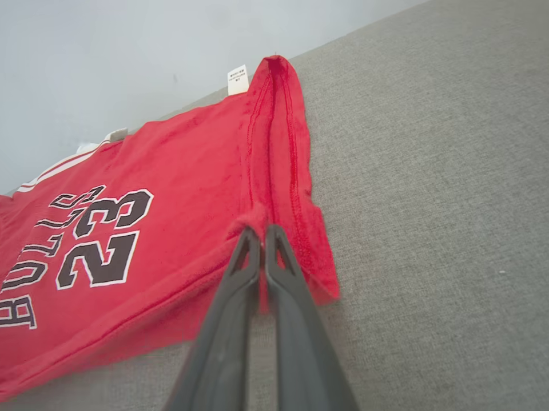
The surface at [530, 224] — depth?
(A) 13 centimeters (B) 8 centimeters
A
Is the surface at [465, 276] nearer the camera than the surface at [3, 99] is?
(A) Yes (B) No
A
Next: the surface at [243, 42] or the surface at [42, 133], which is closer to the camera?
(A) the surface at [42, 133] (B) the surface at [243, 42]
B
What's the range from the camera to the surface at [533, 306]?
(A) 7 centimeters (B) 11 centimeters
B
Calculate the distance from the surface at [42, 133] to the surface at [3, 99].
(A) 8 centimeters (B) 16 centimeters (C) 4 centimeters (D) 2 centimeters
A
Where along the depth axis is the surface at [93, 153], counting from the camera?
(A) 36 centimeters (B) 71 centimeters
A
